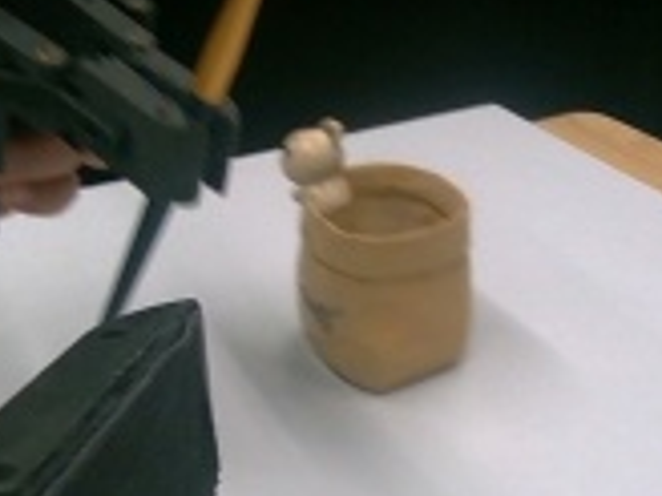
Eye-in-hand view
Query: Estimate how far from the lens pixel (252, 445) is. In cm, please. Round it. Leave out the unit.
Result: 36
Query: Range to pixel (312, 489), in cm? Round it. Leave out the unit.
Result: 34
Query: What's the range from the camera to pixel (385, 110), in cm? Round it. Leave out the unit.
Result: 99
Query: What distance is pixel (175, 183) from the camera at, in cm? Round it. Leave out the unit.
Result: 23
